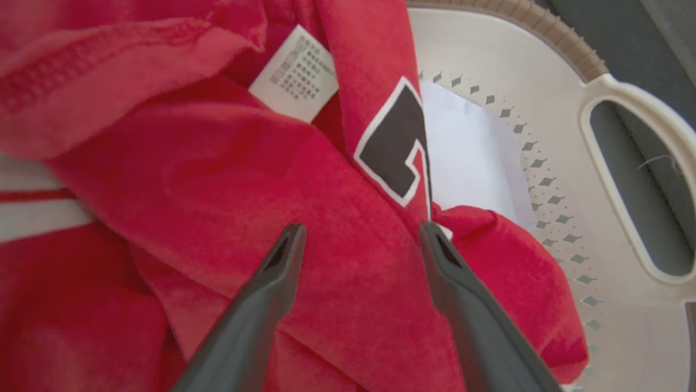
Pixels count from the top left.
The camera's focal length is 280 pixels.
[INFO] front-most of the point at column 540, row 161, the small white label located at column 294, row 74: the small white label located at column 294, row 74
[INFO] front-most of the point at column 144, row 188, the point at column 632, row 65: the point at column 144, row 188
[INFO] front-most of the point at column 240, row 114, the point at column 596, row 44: the point at column 240, row 114
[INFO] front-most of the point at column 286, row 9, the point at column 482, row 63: the point at column 286, row 9
